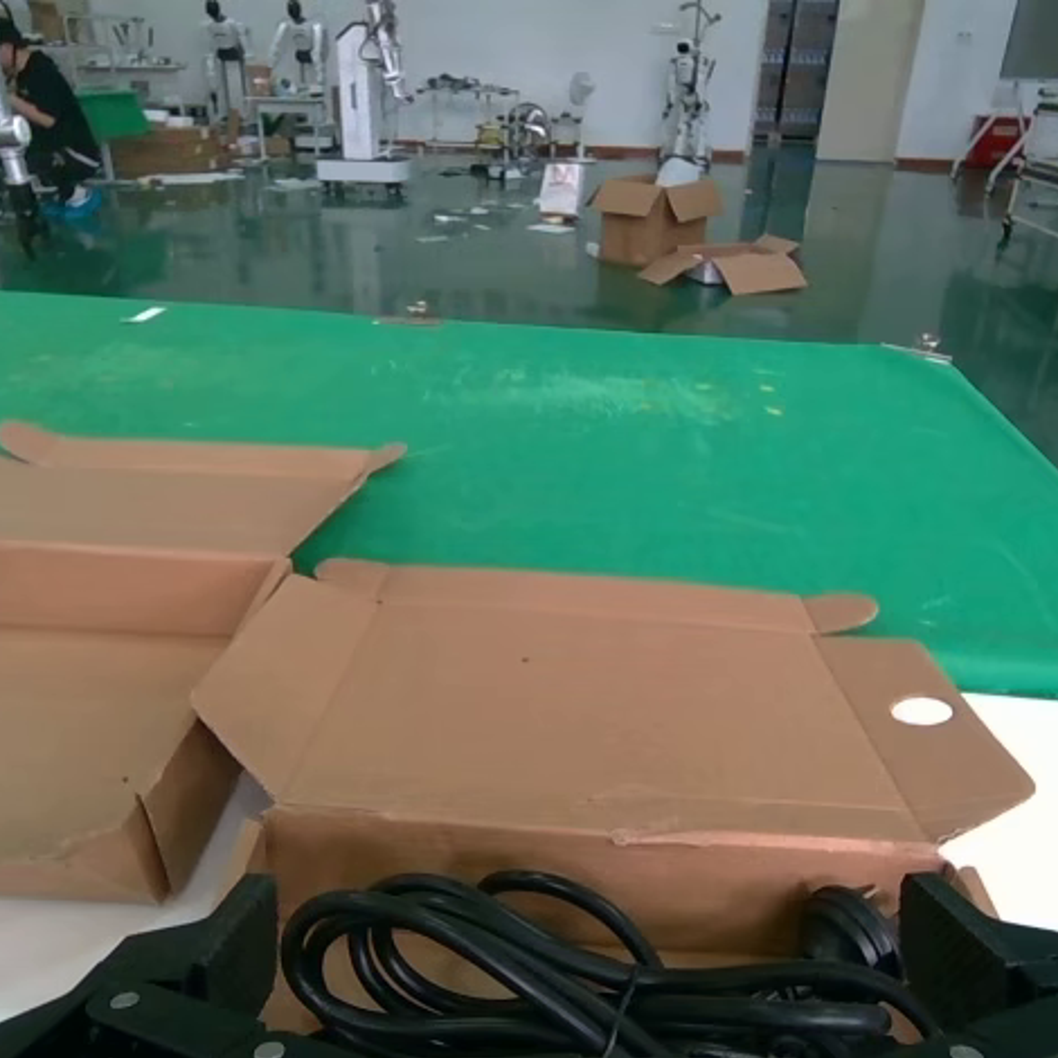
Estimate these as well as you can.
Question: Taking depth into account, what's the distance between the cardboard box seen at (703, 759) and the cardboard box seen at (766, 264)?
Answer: About 329.0cm

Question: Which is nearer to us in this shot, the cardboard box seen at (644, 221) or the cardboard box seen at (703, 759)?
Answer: The cardboard box seen at (703, 759)

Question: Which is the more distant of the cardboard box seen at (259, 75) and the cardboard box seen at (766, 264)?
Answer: The cardboard box seen at (259, 75)

